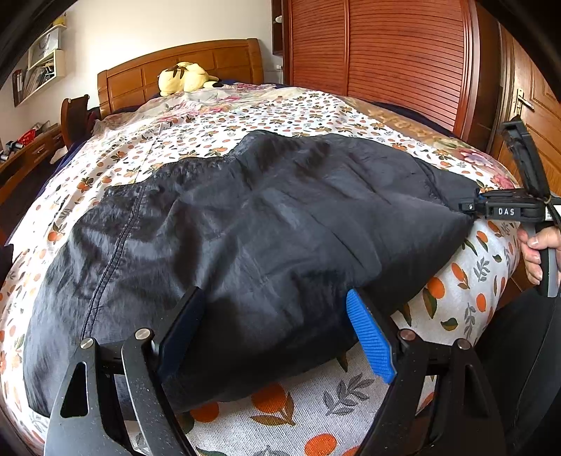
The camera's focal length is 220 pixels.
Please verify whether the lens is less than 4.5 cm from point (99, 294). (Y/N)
N.
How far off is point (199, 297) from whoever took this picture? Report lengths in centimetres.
I'd estimate 10.4 cm.
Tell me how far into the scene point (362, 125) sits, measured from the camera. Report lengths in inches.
21.2 in or so.
